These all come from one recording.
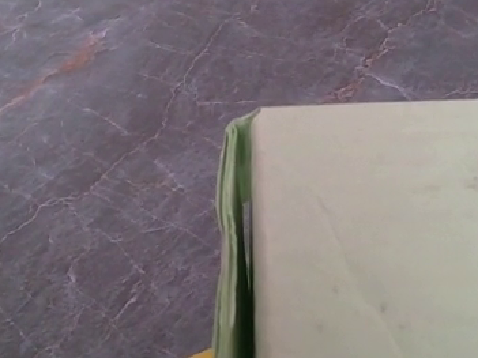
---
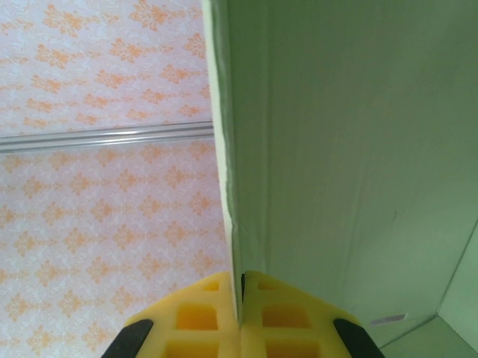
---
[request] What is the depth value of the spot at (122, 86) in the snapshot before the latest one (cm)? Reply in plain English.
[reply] The scene depth at the spot at (122, 86) in the snapshot before the latest one is 21.1 cm.
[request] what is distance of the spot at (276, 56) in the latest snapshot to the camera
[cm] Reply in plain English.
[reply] The range from the camera to the spot at (276, 56) in the latest snapshot is 8.3 cm.
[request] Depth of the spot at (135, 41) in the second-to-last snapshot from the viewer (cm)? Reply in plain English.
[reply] The distance between the lens and the spot at (135, 41) in the second-to-last snapshot is 22.9 cm.
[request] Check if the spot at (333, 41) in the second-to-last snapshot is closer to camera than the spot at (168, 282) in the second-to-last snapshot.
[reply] No
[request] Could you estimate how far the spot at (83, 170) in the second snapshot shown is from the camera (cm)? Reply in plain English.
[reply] Measured from the camera, the spot at (83, 170) in the second snapshot shown is 75.2 cm away.
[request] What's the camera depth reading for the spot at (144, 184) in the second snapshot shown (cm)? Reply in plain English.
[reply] The distance between the lens and the spot at (144, 184) in the second snapshot shown is 73.7 cm.
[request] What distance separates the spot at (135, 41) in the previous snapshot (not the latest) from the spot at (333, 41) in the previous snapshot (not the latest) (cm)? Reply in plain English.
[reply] Between the spot at (135, 41) in the previous snapshot (not the latest) and the spot at (333, 41) in the previous snapshot (not the latest), the distance is 8.5 cm.
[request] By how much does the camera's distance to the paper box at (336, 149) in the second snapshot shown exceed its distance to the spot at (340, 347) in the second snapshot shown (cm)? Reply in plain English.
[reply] Depth-wise, the paper box at (336, 149) in the second snapshot shown exceeds the spot at (340, 347) in the second snapshot shown by 5.0 cm.
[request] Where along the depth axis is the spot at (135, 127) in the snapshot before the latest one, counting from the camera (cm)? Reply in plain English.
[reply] The estimated depth of the spot at (135, 127) in the snapshot before the latest one from the camera is 19.8 cm.
